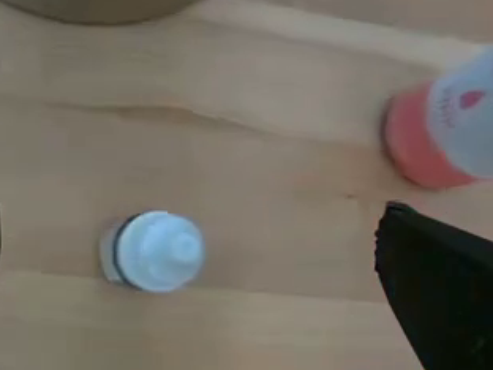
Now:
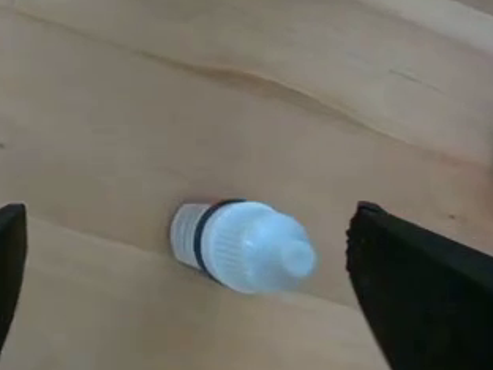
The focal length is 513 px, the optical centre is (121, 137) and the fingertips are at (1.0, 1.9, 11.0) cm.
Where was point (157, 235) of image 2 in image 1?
[91, 261]
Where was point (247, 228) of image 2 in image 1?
[144, 233]
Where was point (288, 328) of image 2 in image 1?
[212, 321]
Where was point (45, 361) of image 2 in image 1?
out of view
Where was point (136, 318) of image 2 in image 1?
[83, 340]
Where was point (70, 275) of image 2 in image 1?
[17, 313]
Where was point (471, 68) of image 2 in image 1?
[340, 66]
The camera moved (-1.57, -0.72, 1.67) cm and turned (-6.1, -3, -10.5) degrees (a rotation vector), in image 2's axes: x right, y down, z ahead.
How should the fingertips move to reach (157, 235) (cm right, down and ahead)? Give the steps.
Match in image 1: (91, 261)
Lens distortion: small
Corrected for the turn = (91, 261) rotated by (6.1, 3, 10.5) degrees = (101, 200)
Parallax in x = 101 - 157 = -56 px
Pixels from centre = 101 - 121 = -20 px
Depth = (focal length * move right - pixels from centre * move ahead) / parallax = (513 * (-1.57) - (-20) * 1.67) / (-56) = (-805.41 - (-33.4)) / (-56) = -772.01 / (-56) = 13.8 cm
Right of the camera = (x - centre x) * depth / focal length = (157 - 121) * 13.8 / 513 = 1.0 cm
Down from the camera = (y - centre y) * depth / focal length = (235 - 137) * 13.8 / 513 = 2.6 cm
From the fingertips = (right, down, depth) - fingertips = (1.0, 2.6, 13.8) - (1.0, 1.9, 11.0) = (0.0, 0.7, 2.8) cm
Between the fingers? no
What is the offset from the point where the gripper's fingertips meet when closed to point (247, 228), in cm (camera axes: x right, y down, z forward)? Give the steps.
Match in image 1: (144, 233)
Lens distortion: small
Corrected for the turn = (144, 233) rotated by (6.1, 3, 10.5) degrees = (158, 183)
Parallax in x = 158 - 247 = -89 px
Pixels from centre = 158 - 121 = 37 px
Depth = (focal length * move right - pixels from centre * move ahead) / parallax = (513 * (-1.57) - 37 * 1.67) / (-89) = (-805.41 - 61.79) / (-89) = -867.2 / (-89) = 9.7 cm
Right of the camera = (x - centre x) * depth / focal length = (247 - 121) * 9.7 / 513 = 2.4 cm
Down from the camera = (y - centre y) * depth / focal length = (228 - 137) * 9.7 / 513 = 1.7 cm
From the fingertips = (right, down, depth) - fingertips = (2.4, 1.7, 9.7) - (1.0, 1.9, 11.0) = (1.4, -0.2, -1.3) cm
Between the fingers? yes
